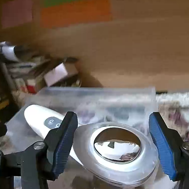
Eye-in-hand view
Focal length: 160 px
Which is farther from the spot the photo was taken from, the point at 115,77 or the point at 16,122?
point at 115,77
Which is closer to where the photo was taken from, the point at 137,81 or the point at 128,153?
point at 128,153
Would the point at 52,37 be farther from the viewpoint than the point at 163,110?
yep
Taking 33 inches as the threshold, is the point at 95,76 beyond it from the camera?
nope
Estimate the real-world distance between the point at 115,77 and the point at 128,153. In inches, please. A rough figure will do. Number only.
14
